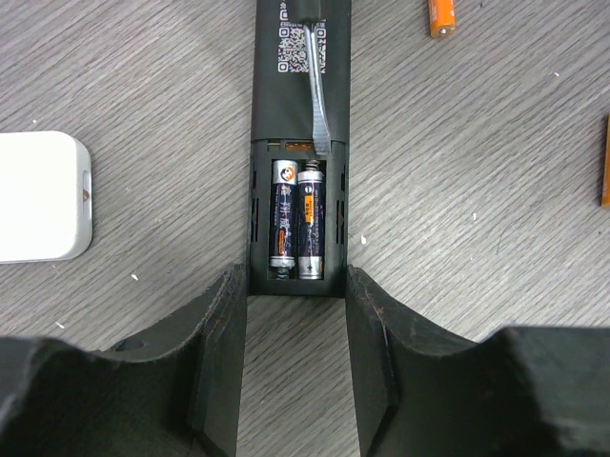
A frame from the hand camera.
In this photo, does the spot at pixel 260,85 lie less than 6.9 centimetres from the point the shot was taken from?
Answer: no
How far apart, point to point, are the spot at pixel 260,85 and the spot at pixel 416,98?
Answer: 6.9 centimetres
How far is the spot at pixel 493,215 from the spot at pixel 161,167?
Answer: 14.3 centimetres
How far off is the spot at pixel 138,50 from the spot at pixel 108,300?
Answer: 10.7 centimetres
